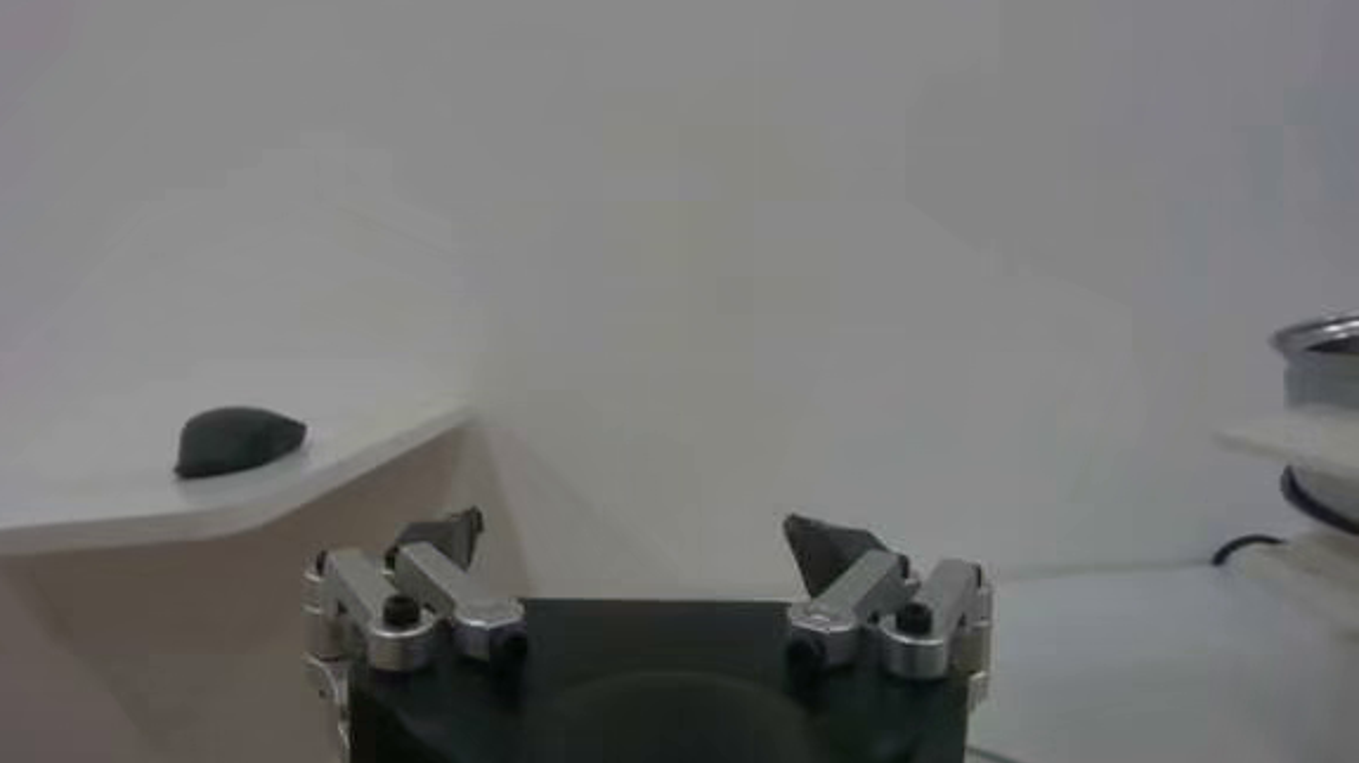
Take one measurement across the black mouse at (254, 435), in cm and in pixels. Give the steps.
Actual size ~ 8.3 cm
Edge pixels: (181, 448), (305, 427)
Size in the image = sqrt((305 - 181)**2 + (448 - 427)**2) = 126 px
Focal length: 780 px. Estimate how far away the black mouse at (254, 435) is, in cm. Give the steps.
Depth = focal length * actual size / size in the image = 780 * 8.3 / 126 = 51.4 cm
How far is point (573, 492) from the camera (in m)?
0.72
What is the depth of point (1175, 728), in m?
0.44
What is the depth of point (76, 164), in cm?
75.2
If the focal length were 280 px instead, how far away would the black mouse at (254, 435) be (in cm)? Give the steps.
Depth = focal length * actual size / size in the image = 280 * 8.3 / 126 = 18.4 cm
